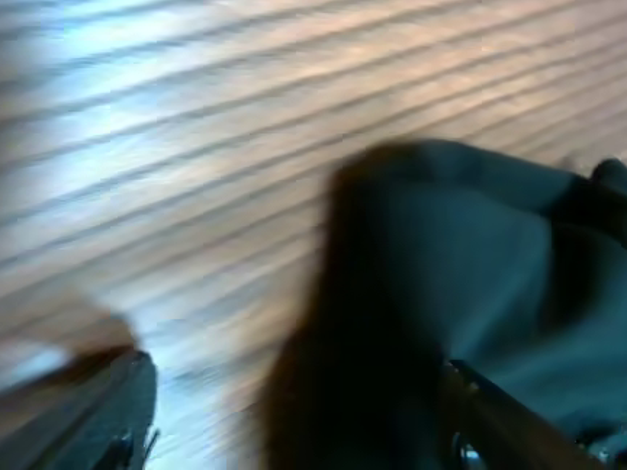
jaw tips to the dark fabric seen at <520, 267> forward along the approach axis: 36 mm
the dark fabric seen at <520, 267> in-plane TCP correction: Right by 61 mm / up by 3 mm
